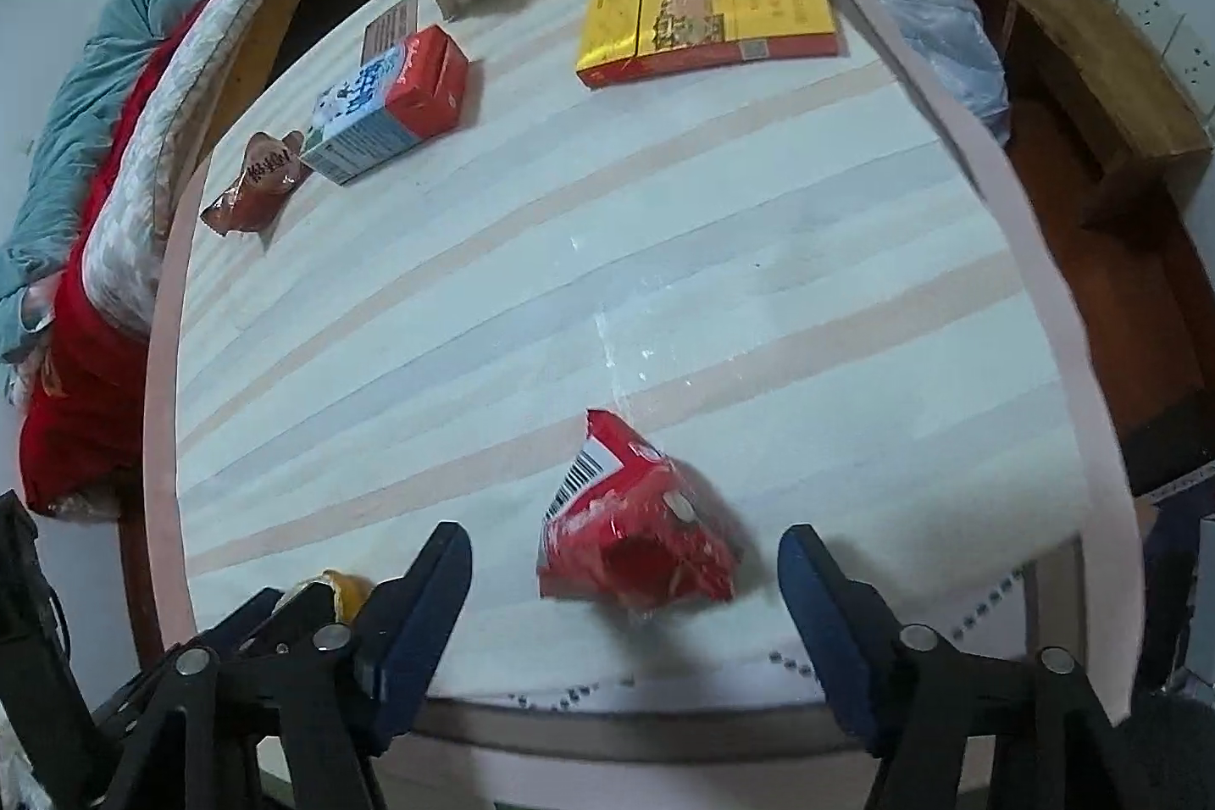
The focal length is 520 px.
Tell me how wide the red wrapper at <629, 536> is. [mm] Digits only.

43

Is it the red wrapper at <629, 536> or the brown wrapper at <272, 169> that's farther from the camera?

brown wrapper

